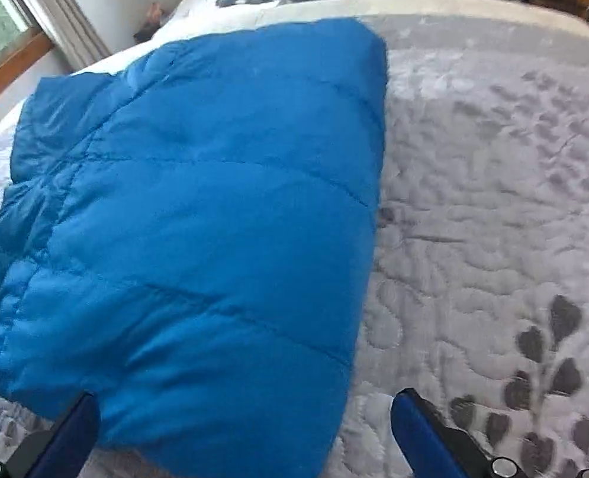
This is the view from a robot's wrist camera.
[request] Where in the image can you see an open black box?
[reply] I can't see the open black box here.
[request] Give the pixel coordinates of the jacket.
[reply] x=198, y=241
[request] Which one is farther, camera-wise: the surface at x=331, y=207 or the surface at x=170, y=141? Answer in a sentence.
[reply] Of the pair the surface at x=331, y=207 and the surface at x=170, y=141, the one farther out is the surface at x=170, y=141.
